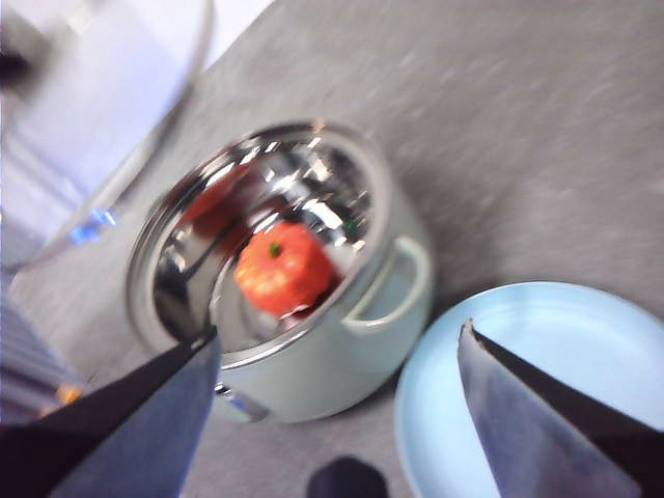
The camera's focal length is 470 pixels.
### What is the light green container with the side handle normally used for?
It is a pot, normally used for cooking food.

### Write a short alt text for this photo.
A view from a gripper of a red-orange toy-like item inside a shiny metal-lined container, next to a light blue round item.

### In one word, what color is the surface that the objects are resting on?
Gray

### Q: distance between the surface at (144, 64) and the pumpkin near (282, 268)? Measure in mm. Tell me briefly.
About 716 millimeters, straight-line.

